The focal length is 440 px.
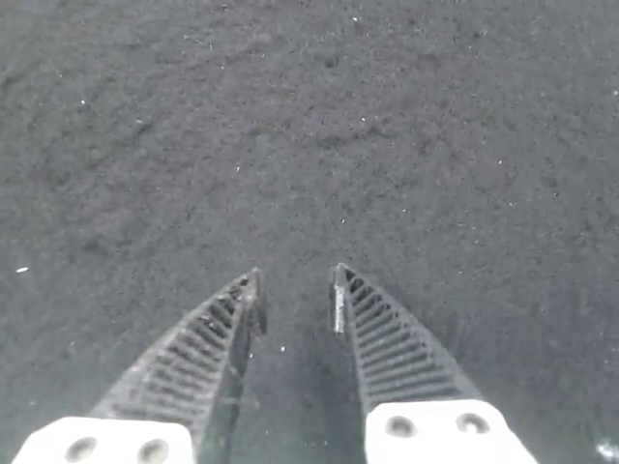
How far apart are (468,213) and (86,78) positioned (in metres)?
0.155

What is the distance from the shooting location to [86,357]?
0.472 feet

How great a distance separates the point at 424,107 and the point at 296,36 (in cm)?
6.0

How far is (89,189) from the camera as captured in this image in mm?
157

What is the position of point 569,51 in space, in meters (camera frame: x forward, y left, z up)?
(0.200, -0.121, 0.079)

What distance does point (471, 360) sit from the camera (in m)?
0.161

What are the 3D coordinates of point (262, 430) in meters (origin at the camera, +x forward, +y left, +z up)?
(0.146, 0.014, -0.068)

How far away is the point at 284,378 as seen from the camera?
0.151m

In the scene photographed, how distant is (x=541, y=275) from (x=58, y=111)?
0.193 metres

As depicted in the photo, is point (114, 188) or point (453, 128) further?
point (453, 128)

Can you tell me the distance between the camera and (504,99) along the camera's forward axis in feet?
0.620

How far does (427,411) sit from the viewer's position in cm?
8.2

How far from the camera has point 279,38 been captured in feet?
0.588

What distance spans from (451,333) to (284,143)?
0.311 ft

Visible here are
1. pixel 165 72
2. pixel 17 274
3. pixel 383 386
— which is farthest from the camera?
pixel 165 72

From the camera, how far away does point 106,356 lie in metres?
0.145

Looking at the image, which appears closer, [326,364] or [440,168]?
[326,364]

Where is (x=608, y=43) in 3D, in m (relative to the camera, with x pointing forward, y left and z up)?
(0.205, -0.143, 0.086)

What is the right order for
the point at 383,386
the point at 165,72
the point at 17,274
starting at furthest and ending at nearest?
the point at 165,72, the point at 17,274, the point at 383,386

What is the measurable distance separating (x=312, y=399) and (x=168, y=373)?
0.070 meters

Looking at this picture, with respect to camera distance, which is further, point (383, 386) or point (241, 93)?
point (241, 93)

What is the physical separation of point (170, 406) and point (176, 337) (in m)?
0.019

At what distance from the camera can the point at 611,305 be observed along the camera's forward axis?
17.5 cm
